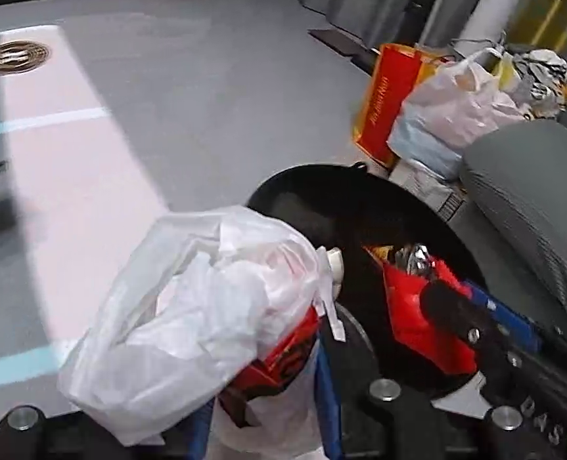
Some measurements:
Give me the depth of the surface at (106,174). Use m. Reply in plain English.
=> The surface at (106,174) has a depth from the camera of 0.278 m.
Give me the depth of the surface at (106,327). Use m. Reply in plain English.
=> The surface at (106,327) has a depth from the camera of 0.070 m.
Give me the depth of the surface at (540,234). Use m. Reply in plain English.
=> The surface at (540,234) has a depth from the camera of 0.575 m.
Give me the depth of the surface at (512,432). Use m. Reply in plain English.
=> The surface at (512,432) has a depth from the camera of 0.062 m.
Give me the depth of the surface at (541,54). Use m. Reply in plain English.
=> The surface at (541,54) has a depth from the camera of 1.028 m.
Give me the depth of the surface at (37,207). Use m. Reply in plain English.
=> The surface at (37,207) has a depth from the camera of 0.237 m.
